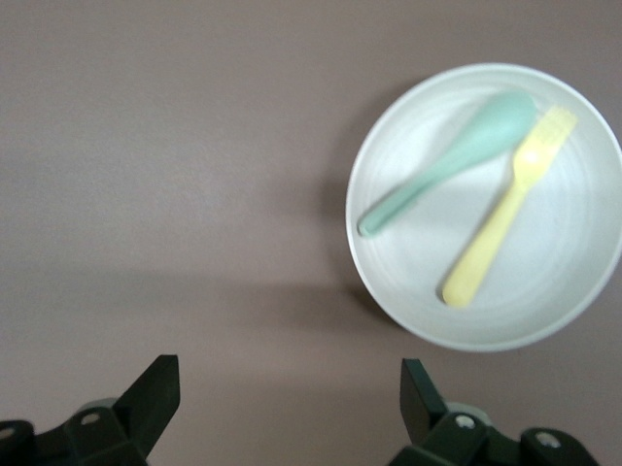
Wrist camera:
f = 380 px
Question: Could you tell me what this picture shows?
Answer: A robot gripper's two black fingers are at the bottom of the view, near a round white plate holding a mint-green spoon and a pale yellow fork.

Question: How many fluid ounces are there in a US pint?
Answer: There are 16 US fluid ounces in a US pint.

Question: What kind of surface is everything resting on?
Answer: It's a plain, smooth, greyish-brown surface.

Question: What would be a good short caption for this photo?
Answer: Spoon and fork on a white plate

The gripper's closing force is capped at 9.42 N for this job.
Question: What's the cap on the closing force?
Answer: 9.42 N

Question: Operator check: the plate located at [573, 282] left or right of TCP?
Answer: To reach the plate located at [573, 282], the hand has to go right.

